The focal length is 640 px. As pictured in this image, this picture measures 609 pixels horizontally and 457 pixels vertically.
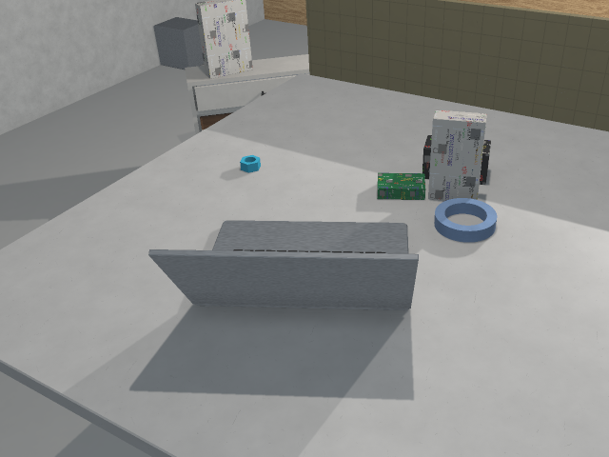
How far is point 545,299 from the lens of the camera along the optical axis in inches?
38.73

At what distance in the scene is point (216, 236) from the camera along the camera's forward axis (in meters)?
1.181

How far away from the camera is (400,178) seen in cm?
126.9

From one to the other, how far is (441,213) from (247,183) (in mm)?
412

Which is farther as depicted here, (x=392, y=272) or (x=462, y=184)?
(x=462, y=184)

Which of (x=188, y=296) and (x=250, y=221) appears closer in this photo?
(x=188, y=296)

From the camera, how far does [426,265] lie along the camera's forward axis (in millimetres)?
1074

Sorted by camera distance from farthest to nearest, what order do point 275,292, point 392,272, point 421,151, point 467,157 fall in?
point 421,151, point 467,157, point 275,292, point 392,272

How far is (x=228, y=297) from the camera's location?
3.204 feet

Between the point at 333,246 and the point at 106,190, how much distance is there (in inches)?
20.54

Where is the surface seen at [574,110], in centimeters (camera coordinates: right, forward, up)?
(65.8, 153.6, 28.7)

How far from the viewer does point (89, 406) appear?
2.839ft

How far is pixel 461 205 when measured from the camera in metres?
1.188

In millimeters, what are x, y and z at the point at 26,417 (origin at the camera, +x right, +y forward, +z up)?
(-833, 1977, -567)

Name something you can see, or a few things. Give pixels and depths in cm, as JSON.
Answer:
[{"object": "laptop", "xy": [298, 270], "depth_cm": 84.8}, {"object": "box", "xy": [401, 186], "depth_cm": 124.4}, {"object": "nut", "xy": [250, 164], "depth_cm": 136.5}]

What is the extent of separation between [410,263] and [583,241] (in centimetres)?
47.2

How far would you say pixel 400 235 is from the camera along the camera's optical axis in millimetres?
1129

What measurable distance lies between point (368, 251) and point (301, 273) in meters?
0.264
